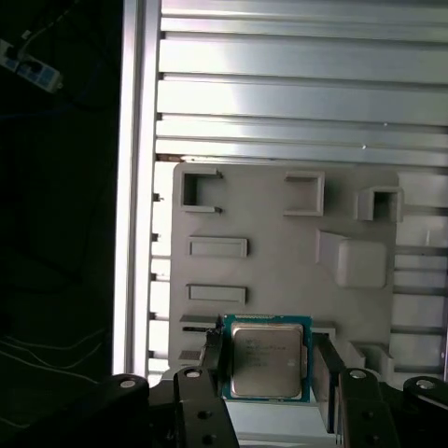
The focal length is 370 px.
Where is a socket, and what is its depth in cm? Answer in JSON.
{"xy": [36, 72], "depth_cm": 118.4}
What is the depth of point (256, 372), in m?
0.155
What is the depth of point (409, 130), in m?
0.356
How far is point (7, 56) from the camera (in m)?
1.183
